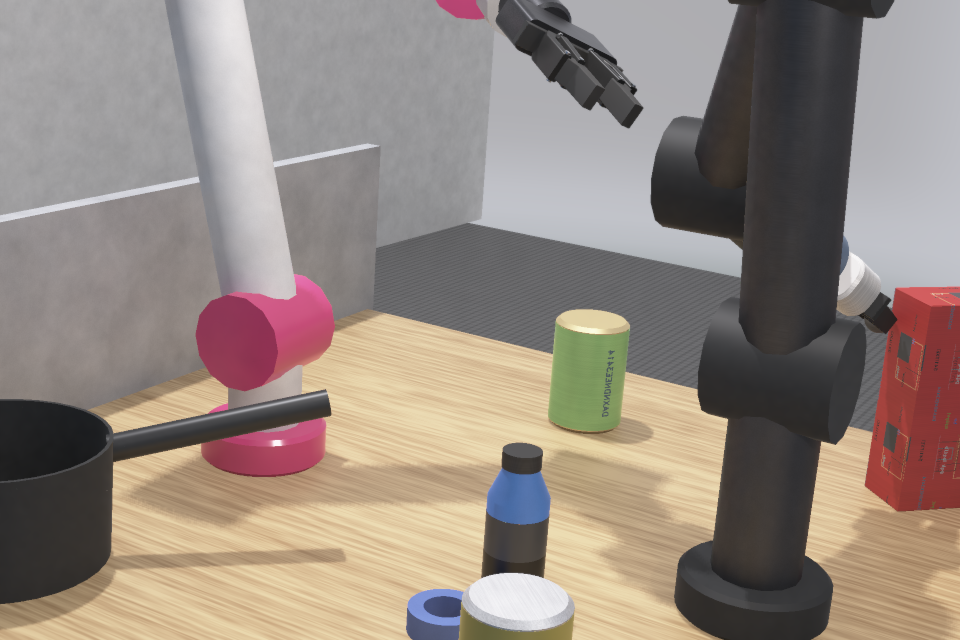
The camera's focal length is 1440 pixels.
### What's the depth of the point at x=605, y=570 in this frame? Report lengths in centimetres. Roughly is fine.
about 115 cm

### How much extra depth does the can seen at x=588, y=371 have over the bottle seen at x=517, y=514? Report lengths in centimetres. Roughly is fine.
about 36 cm

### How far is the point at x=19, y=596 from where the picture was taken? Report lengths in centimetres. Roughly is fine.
about 103 cm

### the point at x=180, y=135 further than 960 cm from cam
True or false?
false

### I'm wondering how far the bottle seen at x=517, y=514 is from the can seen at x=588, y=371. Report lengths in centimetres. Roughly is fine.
about 38 cm

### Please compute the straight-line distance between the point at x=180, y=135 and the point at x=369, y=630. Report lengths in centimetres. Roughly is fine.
about 394 cm

